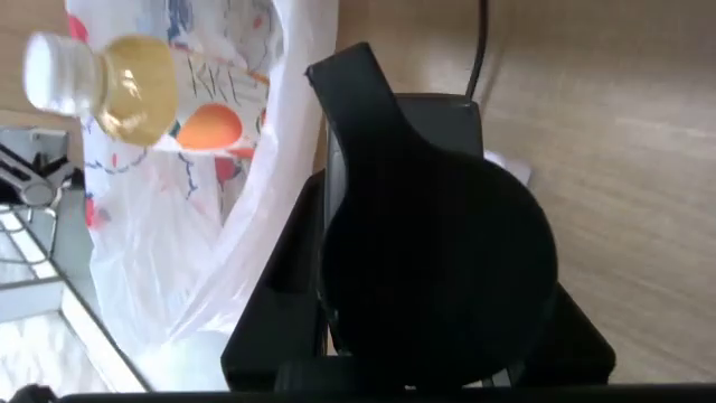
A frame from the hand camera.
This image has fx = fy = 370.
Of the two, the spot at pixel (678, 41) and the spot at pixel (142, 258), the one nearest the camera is the spot at pixel (678, 41).
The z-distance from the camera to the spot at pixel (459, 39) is 25.0 centimetres.
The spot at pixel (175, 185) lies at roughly 32.7 centimetres from the camera.
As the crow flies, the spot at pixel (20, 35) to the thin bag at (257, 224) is 56.5 centimetres.
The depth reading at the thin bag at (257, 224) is 24.6 centimetres.
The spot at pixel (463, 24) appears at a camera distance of 24.9 centimetres.
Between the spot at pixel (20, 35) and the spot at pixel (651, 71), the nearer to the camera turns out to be the spot at pixel (651, 71).
